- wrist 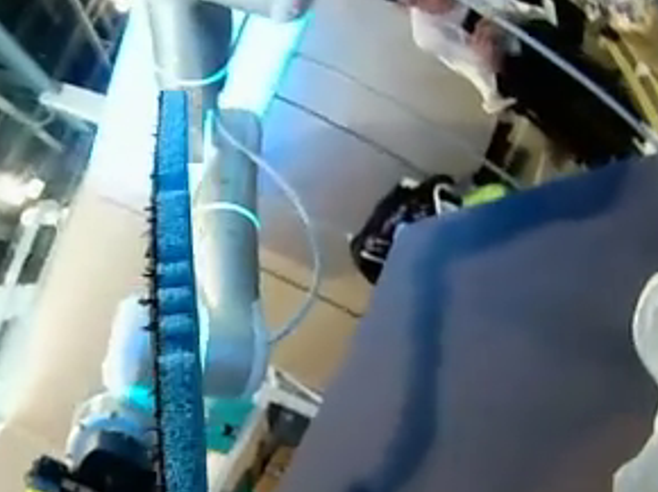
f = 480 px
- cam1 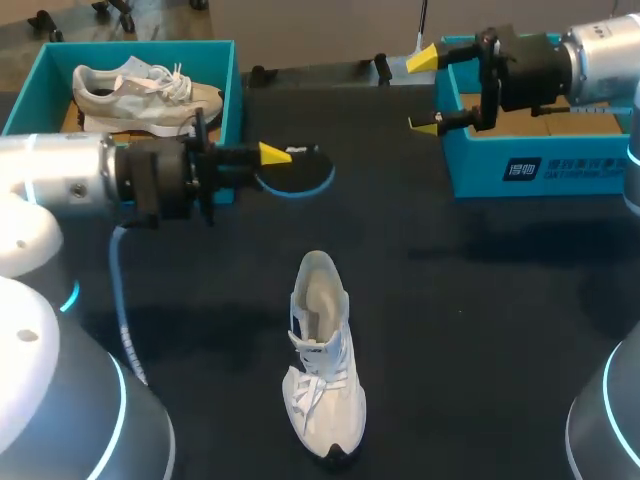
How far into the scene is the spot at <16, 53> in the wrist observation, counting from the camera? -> 4.48 m
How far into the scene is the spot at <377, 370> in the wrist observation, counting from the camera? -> 0.87 m
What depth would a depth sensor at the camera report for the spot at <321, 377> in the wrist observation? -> 2.47 m
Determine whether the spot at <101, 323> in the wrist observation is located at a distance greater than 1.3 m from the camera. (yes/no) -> yes
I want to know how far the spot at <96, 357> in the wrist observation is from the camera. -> 2.31 m
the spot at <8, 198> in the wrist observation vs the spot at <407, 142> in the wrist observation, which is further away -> the spot at <8, 198> in the wrist observation
